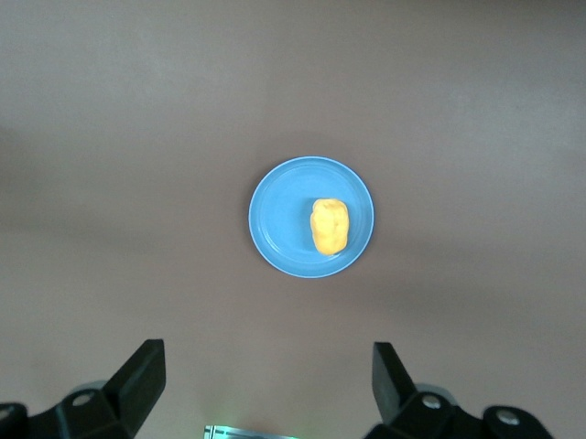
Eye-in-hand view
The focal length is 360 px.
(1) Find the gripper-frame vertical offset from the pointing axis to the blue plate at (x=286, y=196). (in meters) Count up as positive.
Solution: 0.052
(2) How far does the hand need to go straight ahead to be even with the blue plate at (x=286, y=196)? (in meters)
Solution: 0.414
